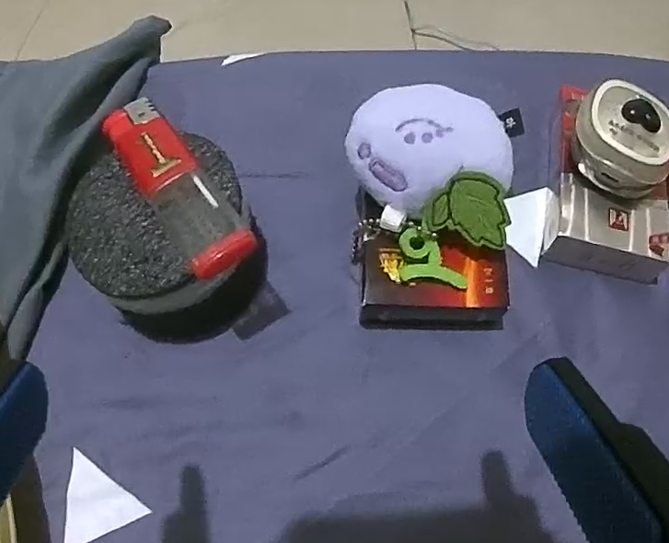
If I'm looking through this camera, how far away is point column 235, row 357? 22.0 cm.
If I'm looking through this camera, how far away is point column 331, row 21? 113.6 cm.
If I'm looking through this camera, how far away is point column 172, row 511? 19.4 cm.
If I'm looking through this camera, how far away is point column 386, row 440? 20.8 cm.
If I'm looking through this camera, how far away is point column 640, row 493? 7.0 cm.
